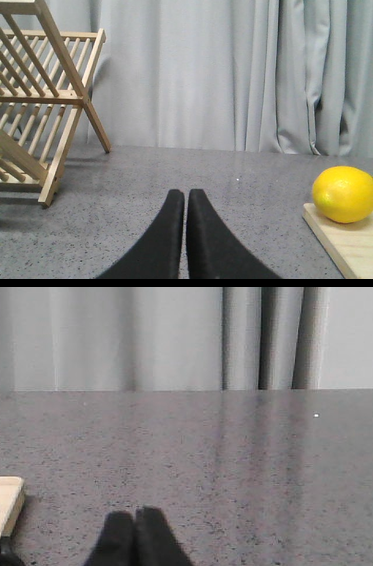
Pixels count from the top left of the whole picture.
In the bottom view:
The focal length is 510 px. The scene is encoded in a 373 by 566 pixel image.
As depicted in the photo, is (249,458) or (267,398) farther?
(267,398)

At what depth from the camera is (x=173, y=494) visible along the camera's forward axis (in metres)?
0.41

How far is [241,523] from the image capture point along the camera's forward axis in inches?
14.57

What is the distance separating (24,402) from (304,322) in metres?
0.39

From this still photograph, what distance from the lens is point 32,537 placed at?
1.110 feet

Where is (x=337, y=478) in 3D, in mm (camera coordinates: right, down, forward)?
(126, 43, 451)

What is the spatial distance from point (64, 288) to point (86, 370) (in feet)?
0.37

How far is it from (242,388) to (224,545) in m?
0.41

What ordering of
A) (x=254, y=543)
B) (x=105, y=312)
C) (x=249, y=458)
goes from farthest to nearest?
1. (x=105, y=312)
2. (x=249, y=458)
3. (x=254, y=543)

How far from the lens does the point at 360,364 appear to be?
28.97 inches

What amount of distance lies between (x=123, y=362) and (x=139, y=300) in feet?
0.28

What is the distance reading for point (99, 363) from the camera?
0.69 m

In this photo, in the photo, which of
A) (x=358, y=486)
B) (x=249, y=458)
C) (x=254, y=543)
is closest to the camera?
(x=254, y=543)

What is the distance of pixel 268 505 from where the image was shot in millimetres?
398

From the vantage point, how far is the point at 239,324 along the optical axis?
2.282ft

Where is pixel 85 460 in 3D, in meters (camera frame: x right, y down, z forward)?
(-0.092, 0.031, 0.467)

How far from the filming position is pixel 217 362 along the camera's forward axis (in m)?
0.71

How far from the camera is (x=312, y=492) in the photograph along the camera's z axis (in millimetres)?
422

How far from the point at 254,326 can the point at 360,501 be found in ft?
1.15

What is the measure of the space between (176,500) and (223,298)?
373mm

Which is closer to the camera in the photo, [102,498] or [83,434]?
[102,498]

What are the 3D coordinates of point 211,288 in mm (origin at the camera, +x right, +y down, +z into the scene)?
(32, -180, 672)

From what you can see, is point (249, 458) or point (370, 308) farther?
point (370, 308)
